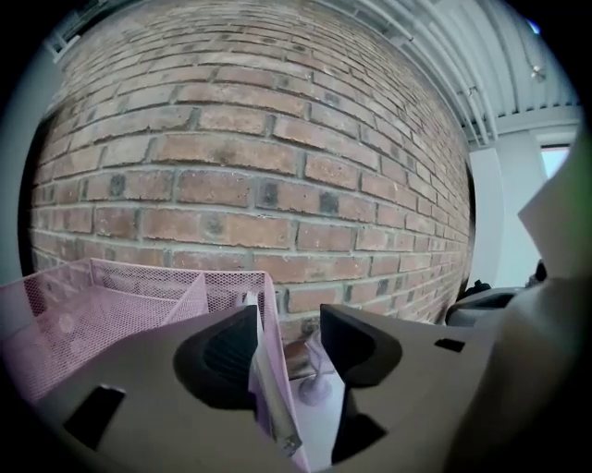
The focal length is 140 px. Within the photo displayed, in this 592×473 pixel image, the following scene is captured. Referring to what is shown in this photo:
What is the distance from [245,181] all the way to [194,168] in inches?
3.07

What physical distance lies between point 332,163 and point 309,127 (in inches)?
3.04

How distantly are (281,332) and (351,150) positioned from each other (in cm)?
37.3

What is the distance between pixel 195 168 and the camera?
16.3 cm

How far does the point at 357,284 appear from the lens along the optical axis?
0.893 feet

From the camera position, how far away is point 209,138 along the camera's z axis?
0.535 feet

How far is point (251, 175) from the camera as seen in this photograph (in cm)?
18.9

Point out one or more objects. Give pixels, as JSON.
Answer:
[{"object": "notebook", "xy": [264, 369]}]

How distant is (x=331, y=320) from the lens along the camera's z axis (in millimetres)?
80

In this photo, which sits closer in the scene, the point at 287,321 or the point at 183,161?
the point at 183,161

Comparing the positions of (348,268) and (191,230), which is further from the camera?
(348,268)

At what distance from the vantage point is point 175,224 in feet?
0.530

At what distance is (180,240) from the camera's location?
0.166 m

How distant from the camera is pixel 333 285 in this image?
0.826 ft

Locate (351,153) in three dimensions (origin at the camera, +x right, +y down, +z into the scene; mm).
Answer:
(112, -164, 240)

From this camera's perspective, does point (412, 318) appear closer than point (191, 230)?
No

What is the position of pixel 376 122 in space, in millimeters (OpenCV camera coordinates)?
(204, -286, 260)

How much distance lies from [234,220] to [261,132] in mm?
144
